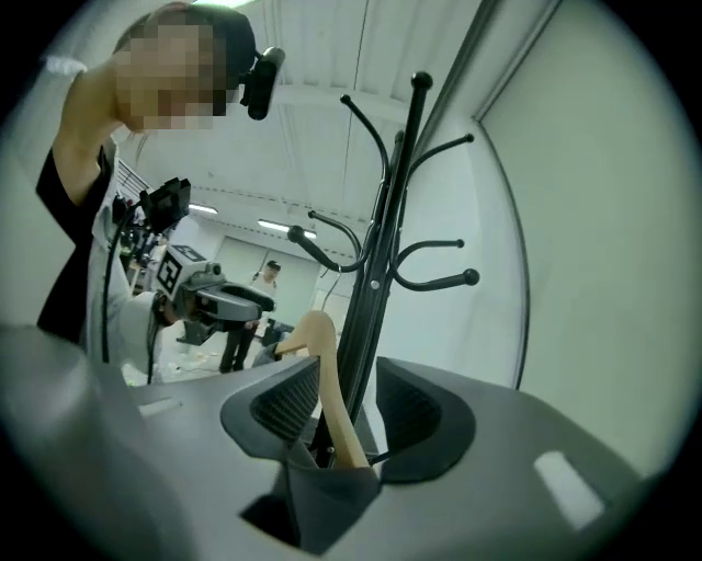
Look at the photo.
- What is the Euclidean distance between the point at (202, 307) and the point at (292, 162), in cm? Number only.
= 239.8
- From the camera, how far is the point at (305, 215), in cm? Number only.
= 281.2
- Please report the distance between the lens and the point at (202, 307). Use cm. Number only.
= 18.5
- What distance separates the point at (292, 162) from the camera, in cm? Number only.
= 187.8
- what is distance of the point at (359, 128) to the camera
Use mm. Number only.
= 1274
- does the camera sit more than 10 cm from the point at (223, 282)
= yes
